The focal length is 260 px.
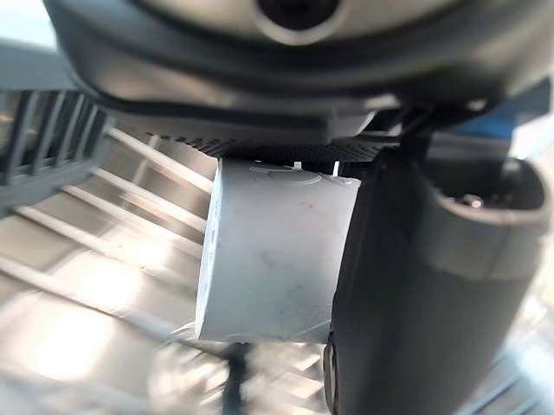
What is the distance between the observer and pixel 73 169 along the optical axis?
0.15 meters

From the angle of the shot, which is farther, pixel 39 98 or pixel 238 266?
pixel 39 98

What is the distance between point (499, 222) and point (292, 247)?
0.06 meters

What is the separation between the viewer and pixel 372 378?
0.202 ft

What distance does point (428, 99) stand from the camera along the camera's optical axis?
4.1 centimetres

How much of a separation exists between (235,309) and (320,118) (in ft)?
0.22

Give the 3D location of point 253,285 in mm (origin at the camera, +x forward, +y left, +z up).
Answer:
(83, 11, -21)

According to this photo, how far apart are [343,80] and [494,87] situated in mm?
23

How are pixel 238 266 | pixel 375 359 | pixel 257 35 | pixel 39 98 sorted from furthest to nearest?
pixel 39 98 → pixel 238 266 → pixel 375 359 → pixel 257 35

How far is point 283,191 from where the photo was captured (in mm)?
88

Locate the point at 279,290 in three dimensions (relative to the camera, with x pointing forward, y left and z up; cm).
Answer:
(8.4, 0.3, -2.2)

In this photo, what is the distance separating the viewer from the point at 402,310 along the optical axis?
0.162 feet

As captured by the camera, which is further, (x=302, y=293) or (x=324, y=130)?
(x=302, y=293)

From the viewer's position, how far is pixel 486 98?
4.1cm

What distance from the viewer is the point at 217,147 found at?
0.234 feet

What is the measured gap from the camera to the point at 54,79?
136 mm

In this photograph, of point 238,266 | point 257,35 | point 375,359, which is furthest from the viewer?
point 238,266

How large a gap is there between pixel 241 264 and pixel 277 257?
0.038 feet

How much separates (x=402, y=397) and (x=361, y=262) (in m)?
0.03

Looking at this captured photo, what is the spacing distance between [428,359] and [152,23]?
2.95 inches

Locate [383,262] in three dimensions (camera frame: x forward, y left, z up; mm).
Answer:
(52, -19, -8)

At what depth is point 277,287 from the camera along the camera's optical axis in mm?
84

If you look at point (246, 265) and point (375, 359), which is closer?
point (375, 359)
